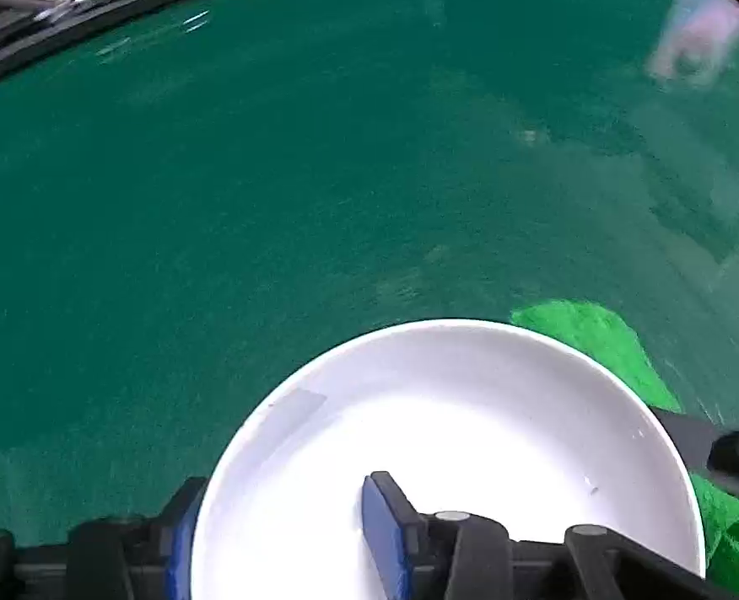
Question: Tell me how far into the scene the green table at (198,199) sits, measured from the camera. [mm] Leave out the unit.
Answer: 246

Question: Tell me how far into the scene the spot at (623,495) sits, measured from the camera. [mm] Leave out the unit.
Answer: 140

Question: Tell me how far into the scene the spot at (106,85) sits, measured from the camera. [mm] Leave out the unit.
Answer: 288

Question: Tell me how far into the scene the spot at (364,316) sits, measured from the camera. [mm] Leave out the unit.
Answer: 218

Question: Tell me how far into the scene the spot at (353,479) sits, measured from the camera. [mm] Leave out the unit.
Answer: 148

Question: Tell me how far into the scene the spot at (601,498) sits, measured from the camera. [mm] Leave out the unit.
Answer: 143

